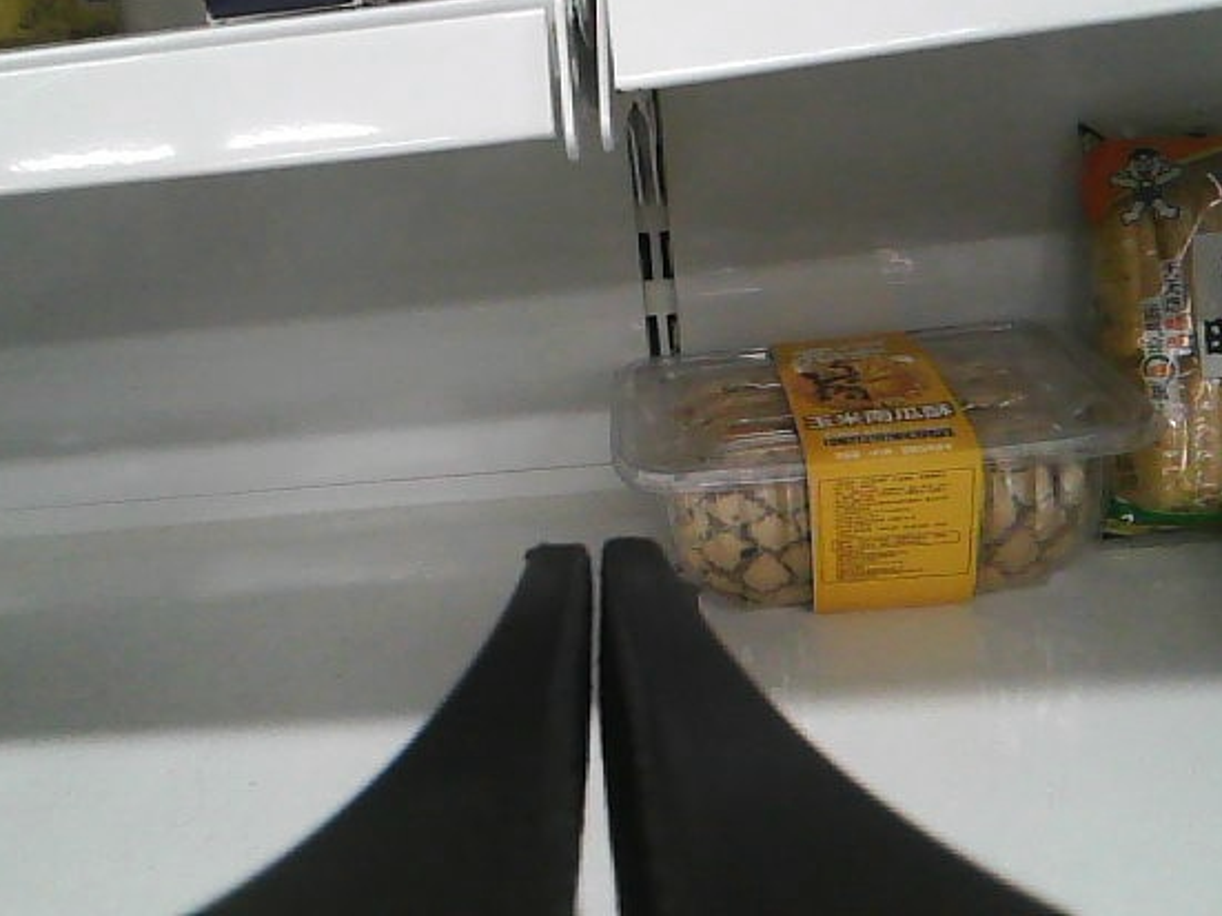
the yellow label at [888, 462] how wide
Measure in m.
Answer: Probably around 0.07 m.
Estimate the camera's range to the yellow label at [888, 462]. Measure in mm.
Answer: Somewhere near 467 mm.
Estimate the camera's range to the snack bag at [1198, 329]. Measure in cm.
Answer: I'd say 53 cm.
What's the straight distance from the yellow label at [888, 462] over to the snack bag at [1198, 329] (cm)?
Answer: Around 19 cm.
